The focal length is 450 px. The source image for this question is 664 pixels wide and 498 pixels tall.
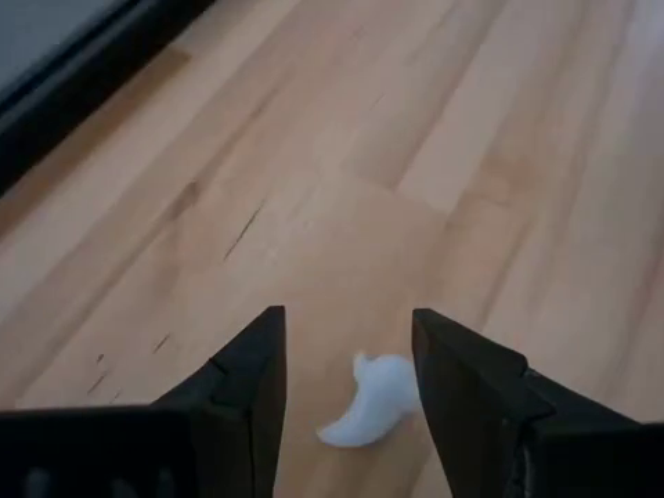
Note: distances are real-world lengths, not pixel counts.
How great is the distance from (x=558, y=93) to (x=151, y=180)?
0.169 meters

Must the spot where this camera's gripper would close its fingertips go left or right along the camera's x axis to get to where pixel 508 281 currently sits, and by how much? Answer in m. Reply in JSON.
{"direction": "right", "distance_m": 0.048}

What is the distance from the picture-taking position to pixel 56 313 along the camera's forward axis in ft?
0.478

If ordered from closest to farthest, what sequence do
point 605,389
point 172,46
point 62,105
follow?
1. point 605,389
2. point 62,105
3. point 172,46

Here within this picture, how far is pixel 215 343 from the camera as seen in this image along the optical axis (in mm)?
139

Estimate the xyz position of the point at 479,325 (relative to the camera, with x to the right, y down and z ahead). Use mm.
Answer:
(46, 24, 139)

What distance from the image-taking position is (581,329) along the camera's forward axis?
0.137 meters

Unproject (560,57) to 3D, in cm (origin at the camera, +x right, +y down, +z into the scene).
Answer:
(10.1, -8.4, 19.7)

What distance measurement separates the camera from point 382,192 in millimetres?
165

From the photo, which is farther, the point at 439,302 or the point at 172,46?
the point at 172,46

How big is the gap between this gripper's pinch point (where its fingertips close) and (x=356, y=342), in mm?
30

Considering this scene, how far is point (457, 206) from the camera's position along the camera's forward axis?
16.1 centimetres

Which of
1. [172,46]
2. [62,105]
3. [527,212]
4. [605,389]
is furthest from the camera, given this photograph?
[172,46]

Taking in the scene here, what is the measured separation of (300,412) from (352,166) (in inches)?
3.59

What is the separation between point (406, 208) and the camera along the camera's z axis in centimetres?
16.1

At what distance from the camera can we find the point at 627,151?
0.559 ft

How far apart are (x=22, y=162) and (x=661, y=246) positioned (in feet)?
0.777

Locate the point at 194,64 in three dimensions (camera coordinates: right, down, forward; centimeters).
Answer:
(-6.3, -8.4, 20.4)

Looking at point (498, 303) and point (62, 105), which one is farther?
point (62, 105)

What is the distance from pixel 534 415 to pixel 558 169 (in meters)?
0.131

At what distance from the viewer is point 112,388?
133 millimetres

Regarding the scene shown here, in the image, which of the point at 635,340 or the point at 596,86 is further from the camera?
the point at 596,86

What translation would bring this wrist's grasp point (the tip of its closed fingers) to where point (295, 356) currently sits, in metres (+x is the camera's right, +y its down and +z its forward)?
(-0.020, 0.013, 0.027)

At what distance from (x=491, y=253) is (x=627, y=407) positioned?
0.058 metres

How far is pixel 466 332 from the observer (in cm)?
9.3

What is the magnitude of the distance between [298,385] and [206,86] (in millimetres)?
137

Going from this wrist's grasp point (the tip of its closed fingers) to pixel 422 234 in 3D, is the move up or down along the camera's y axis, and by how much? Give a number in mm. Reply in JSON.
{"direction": "up", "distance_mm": 25}
